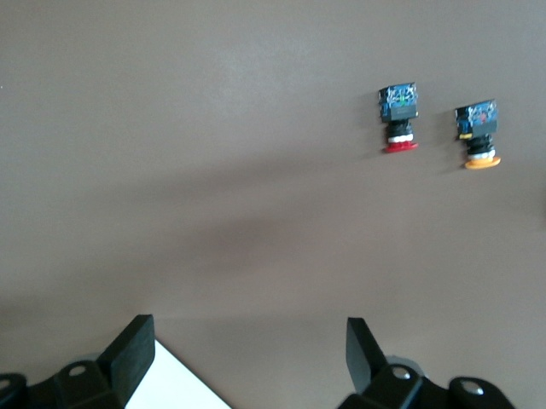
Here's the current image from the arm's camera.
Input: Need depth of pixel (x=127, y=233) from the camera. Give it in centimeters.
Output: 42.9 cm
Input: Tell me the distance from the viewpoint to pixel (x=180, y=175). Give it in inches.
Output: 16.3 in
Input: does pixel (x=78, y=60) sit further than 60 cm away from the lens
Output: no
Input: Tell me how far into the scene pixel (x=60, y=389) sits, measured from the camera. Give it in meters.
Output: 0.099 m
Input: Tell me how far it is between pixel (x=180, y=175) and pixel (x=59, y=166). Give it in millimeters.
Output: 147 mm
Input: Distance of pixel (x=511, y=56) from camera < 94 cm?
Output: yes
